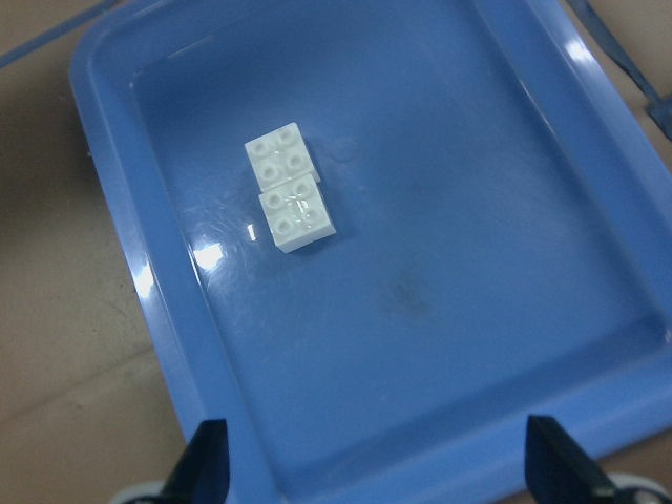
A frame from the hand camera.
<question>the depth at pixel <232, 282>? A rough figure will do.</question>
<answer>28 cm</answer>
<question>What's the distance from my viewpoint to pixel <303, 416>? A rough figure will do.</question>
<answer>26 cm</answer>
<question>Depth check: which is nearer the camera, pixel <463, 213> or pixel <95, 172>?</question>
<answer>pixel <463, 213></answer>
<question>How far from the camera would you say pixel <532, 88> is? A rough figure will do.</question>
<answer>27 cm</answer>
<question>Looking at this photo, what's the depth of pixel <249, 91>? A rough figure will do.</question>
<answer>31 cm</answer>
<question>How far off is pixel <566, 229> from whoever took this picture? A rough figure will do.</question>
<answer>26 cm</answer>
